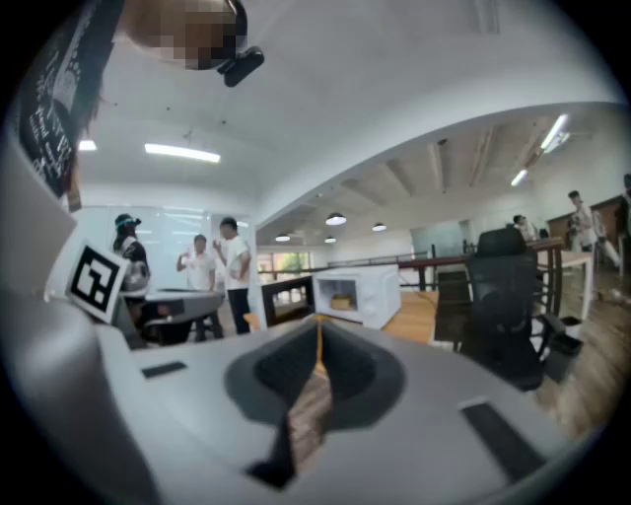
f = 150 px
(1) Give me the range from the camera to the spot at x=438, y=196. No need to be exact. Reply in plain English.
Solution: About 4.5 m from the camera.
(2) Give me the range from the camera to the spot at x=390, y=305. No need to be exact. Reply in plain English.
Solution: About 0.6 m from the camera.
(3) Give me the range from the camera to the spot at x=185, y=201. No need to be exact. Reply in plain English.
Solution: About 2.5 m from the camera.
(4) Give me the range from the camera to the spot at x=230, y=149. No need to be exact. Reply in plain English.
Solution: About 2.6 m from the camera.
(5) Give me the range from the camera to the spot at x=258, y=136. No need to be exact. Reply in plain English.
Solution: About 2.5 m from the camera.
